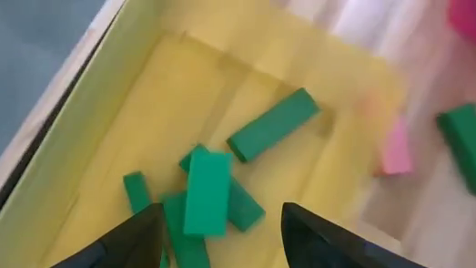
[request] Horizontally in the camera view, the space between the stray green block at (209,173) and the pink block at (468,22) lies on which side of the pink block at (468,22), right or left?
[reply] left
[request] The arm sets a ruler down so it separates the pink block at (468,22) from the stray green block at (209,173). Which side of the ruler is the pink block at (468,22) on in the image, right or left?
[reply] right
